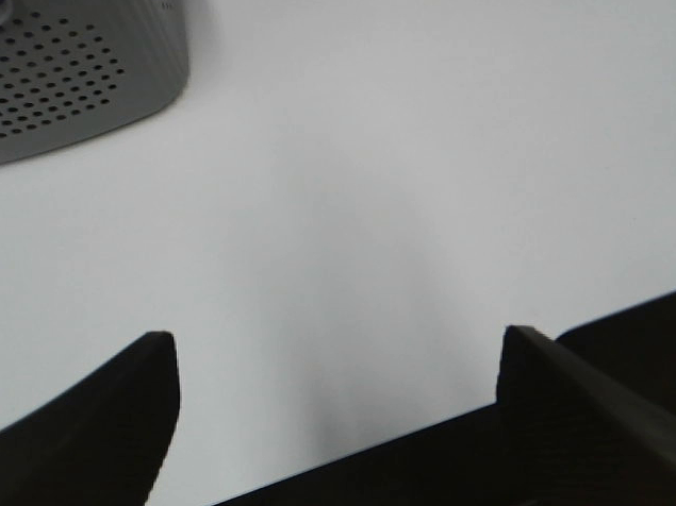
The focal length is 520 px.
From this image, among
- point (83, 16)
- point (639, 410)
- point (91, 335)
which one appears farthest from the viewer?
point (91, 335)

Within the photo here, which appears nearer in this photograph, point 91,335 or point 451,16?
point 91,335

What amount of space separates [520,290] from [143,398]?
28.0 centimetres

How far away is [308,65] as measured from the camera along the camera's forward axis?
0.403m

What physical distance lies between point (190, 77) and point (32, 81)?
120 mm

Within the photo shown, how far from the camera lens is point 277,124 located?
1.271 ft

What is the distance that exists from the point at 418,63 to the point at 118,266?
26.4 centimetres

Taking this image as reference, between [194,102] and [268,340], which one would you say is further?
[194,102]

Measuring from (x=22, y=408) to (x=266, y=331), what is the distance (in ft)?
0.510

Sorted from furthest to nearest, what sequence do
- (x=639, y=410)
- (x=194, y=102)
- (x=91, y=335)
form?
(x=194, y=102), (x=91, y=335), (x=639, y=410)

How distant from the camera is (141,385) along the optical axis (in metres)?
0.100

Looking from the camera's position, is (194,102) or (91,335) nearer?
(91,335)

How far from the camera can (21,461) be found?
0.070 m

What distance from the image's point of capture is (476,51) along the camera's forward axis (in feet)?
1.304

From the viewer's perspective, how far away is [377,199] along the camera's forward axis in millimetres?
363

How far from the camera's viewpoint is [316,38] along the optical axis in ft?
1.349

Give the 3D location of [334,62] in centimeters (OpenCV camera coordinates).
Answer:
(-0.2, -14.8, 40.3)

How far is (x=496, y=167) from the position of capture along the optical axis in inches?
14.39

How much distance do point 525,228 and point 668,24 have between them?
20.7 centimetres

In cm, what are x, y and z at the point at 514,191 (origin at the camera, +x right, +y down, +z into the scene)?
(12.1, -4.2, 35.9)

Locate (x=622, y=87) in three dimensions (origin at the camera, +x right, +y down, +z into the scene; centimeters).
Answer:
(20.6, -12.0, 38.1)

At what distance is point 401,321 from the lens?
334mm

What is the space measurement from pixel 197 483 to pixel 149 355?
0.781 ft
